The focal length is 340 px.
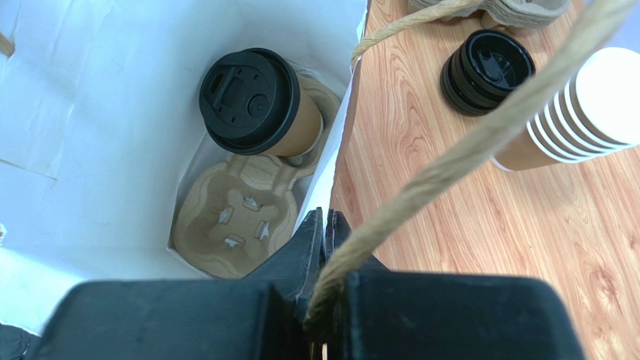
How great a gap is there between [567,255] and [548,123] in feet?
0.653

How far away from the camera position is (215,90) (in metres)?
0.268

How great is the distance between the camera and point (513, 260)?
40.8 cm

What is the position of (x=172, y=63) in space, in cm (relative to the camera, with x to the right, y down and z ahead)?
(-10.2, -8.1, 23.7)

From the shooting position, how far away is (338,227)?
0.122m

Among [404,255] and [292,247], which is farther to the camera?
[404,255]

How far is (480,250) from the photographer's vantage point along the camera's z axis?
0.405 metres

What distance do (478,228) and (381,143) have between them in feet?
0.514

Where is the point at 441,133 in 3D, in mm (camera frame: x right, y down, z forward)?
(155, -59, 433)

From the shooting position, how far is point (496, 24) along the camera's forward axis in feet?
1.512

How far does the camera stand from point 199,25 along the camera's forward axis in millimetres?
241

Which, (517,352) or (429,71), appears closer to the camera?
(517,352)

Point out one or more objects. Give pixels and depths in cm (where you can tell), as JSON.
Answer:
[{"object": "takeout coffee", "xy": [249, 103], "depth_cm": 26.2}, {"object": "pulp cup carrier", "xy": [234, 222], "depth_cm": 33.1}, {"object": "twine handle", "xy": [466, 146]}]

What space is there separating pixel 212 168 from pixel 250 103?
0.323 ft

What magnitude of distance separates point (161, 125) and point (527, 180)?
0.428 m

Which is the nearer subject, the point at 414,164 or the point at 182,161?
the point at 182,161

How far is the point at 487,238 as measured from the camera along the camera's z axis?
41.0 centimetres

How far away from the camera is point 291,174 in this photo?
13.34 inches
